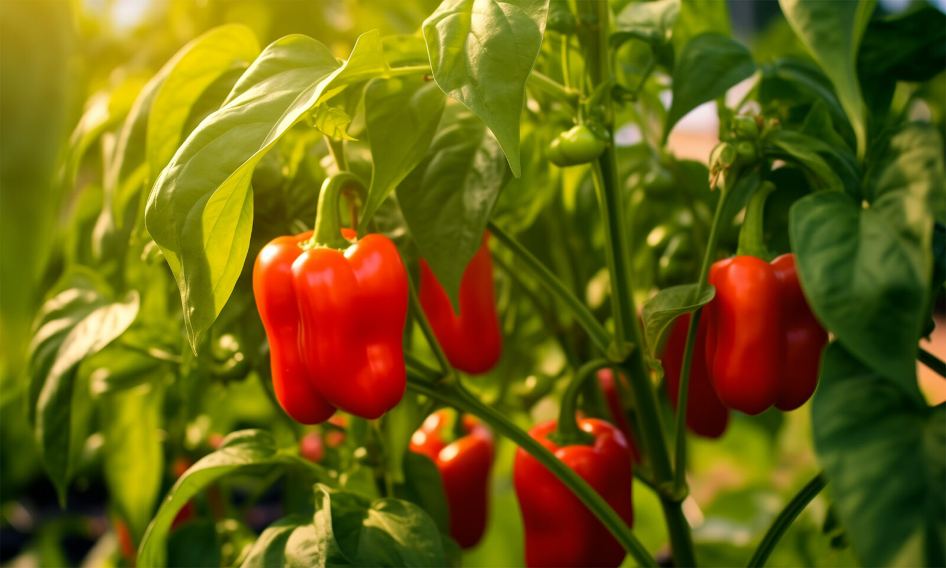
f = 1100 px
[request] I want the one farther from the camera, the point at <856, 315> or the red bell pepper at pixel <334, 316>.
[reply] the red bell pepper at pixel <334, 316>
[request] Please determine how far apart the red bell pepper at pixel <334, 316> and the green leaf at pixel <230, 159> are. A rough figure will do.
[reply] ~11 cm
[request] is the pepper stem attachment at pixel <572, 404> closer than 33 cm to the camera
Answer yes or no.
[reply] No
[request] which is deeper the green stem at pixel <688, 350> or the point at <526, 19>
[reply] I think the green stem at pixel <688, 350>.
[request] Work out how far the green stem at pixel <688, 350> is from the pepper stem attachment at pixel <572, 404>. A rough figure will do.
[reply] It's about 12 cm.
